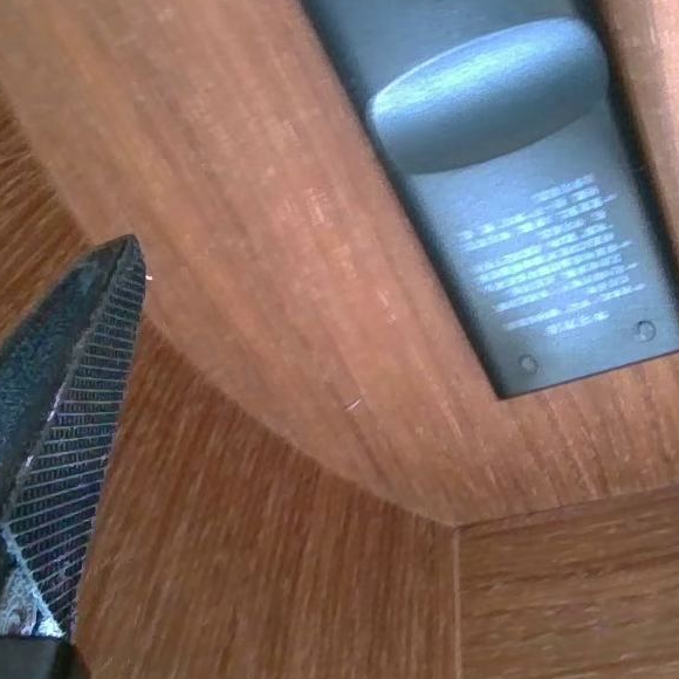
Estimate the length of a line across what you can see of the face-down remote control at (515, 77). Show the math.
Physical span ≈ 4.7 cm
Edges: (375, 147), (600, 35)
Apparent span = √((600 - 375)² + (147 - 35)²) = 251 px
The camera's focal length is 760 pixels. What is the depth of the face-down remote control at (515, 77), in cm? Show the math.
Depth = focal length · physical span / apparent span = 760 · 4.7 / 251 = 14.2 cm
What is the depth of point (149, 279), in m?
0.20
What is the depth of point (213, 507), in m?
0.20
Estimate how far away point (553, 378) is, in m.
0.18
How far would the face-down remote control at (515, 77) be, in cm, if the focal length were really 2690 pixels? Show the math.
Depth = focal length · physical span / apparent span = 2690 · 4.7 / 251 = 50.4 cm
